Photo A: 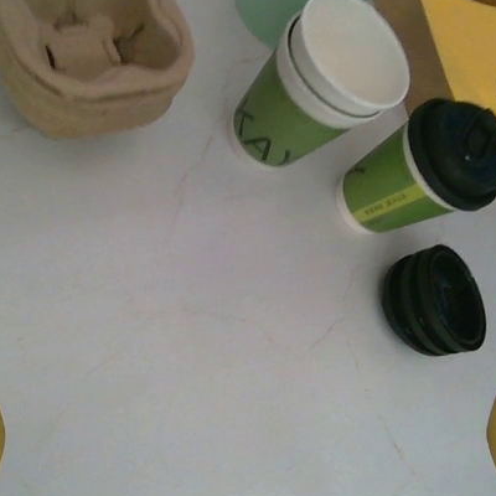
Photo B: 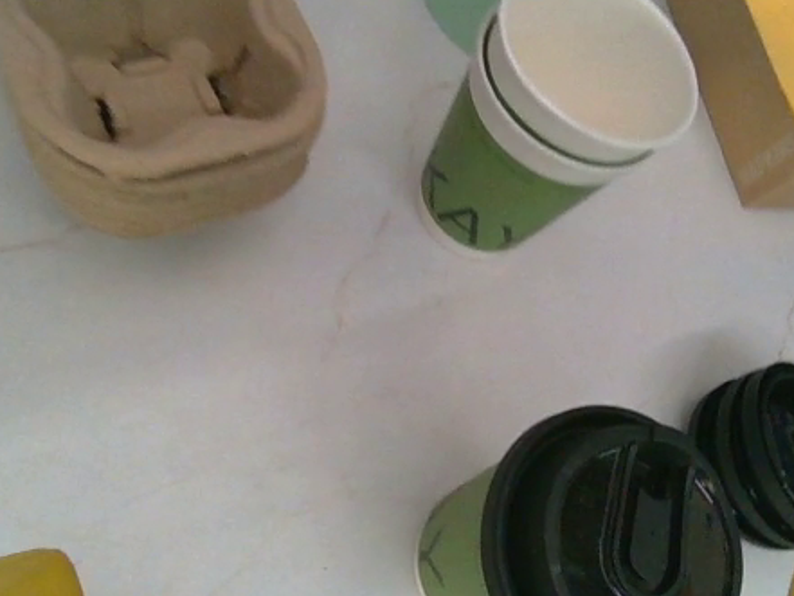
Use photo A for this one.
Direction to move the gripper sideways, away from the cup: left.
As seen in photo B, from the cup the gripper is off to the left.
